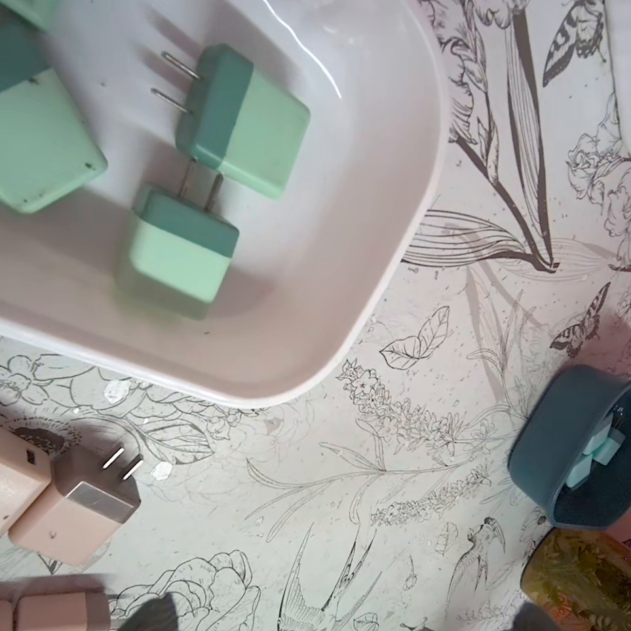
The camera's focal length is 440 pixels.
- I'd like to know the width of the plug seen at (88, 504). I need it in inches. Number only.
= 1.5
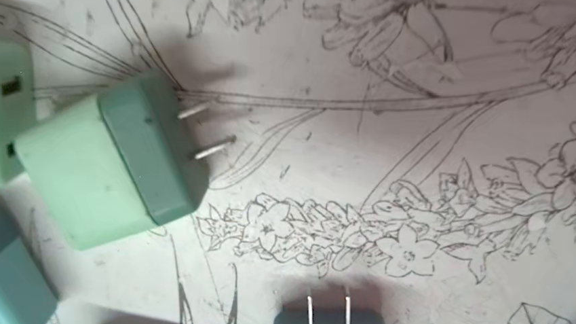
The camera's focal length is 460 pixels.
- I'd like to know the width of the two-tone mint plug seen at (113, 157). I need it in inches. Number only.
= 1.9
